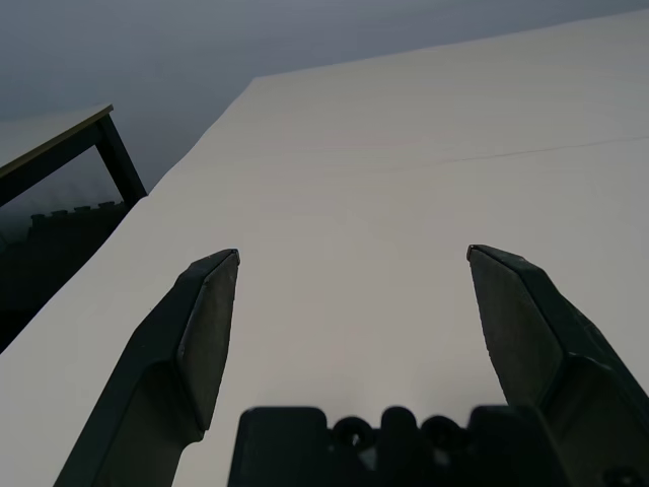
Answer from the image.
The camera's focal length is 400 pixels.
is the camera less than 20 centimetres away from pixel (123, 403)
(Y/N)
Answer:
Y.
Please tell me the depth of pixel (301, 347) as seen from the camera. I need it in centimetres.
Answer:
The depth is 23.9 centimetres.
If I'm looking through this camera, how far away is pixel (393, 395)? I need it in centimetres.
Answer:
Depth: 20.4 centimetres.
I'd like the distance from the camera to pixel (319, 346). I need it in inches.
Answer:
Its depth is about 9.4 inches.
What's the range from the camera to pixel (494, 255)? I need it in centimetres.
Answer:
10.9 centimetres from the camera.
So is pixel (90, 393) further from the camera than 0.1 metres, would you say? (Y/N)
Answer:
Y.
